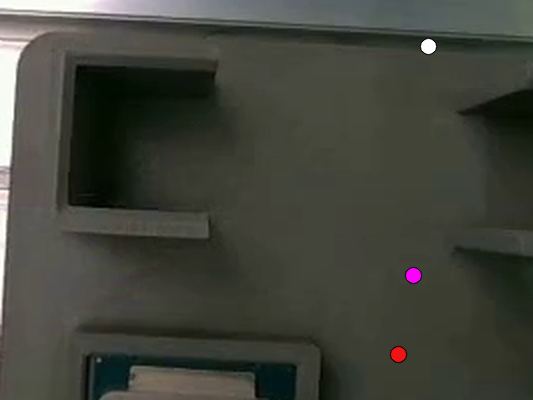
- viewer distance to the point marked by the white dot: 8.2 inches
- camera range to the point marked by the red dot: 7.8 inches
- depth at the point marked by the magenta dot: 7.8 inches
